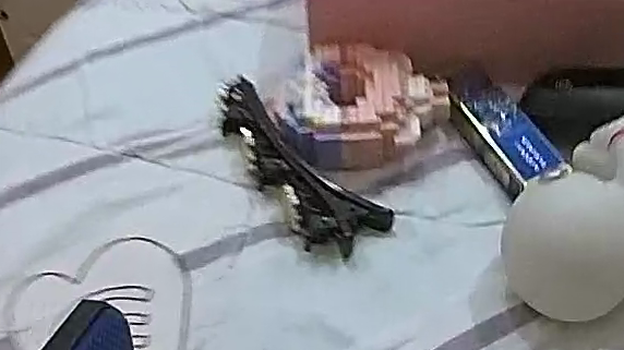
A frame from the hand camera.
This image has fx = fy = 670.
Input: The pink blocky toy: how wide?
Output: The physical width of the pink blocky toy comes out to 64 mm.
